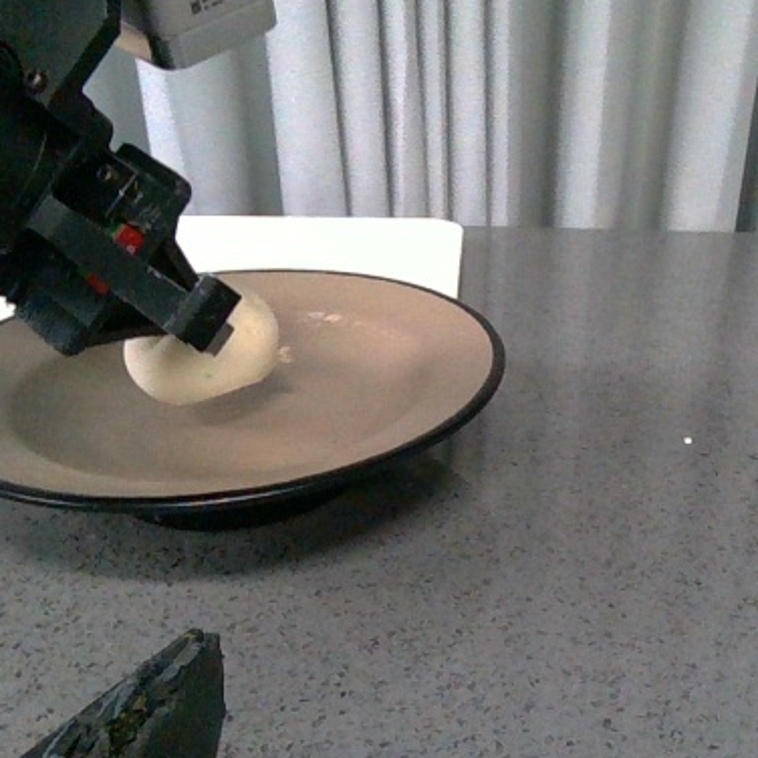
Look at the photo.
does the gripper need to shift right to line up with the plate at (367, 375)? no
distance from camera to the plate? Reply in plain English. 0.362m, roughly.
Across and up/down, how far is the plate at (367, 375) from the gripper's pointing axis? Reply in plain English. The gripper should go 0.053m to the left and 0.073m down.
